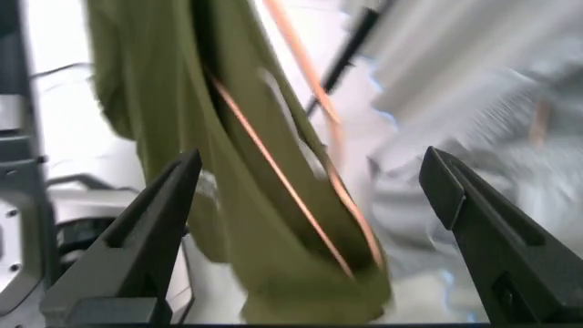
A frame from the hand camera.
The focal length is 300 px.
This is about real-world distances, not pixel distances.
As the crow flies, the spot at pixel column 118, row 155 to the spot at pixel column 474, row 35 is 56.0 inches.
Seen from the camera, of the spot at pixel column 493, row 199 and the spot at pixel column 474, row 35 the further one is the spot at pixel column 474, row 35.
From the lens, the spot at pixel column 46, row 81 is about 43.4 inches away.
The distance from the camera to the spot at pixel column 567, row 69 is 14.8 inches.
